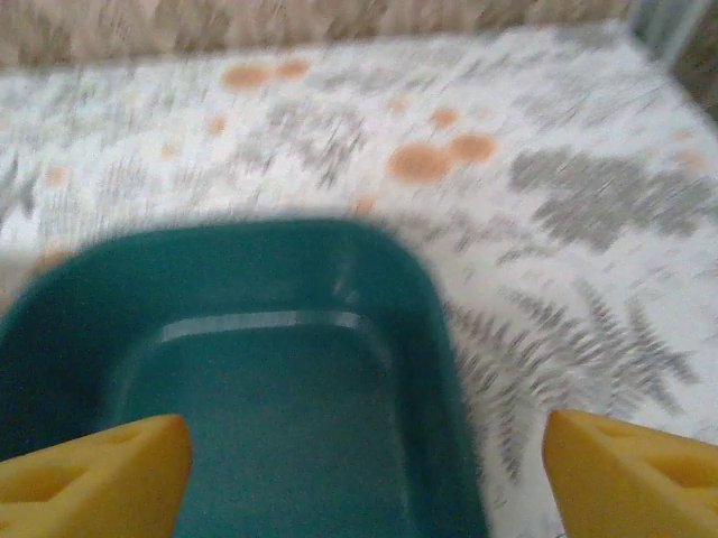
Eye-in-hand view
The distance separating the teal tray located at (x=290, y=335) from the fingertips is 13 cm.
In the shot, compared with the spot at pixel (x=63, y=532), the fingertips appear higher.
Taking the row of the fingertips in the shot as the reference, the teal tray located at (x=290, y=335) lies above it.
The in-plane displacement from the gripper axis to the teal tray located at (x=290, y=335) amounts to 4 cm to the left and 5 cm down.
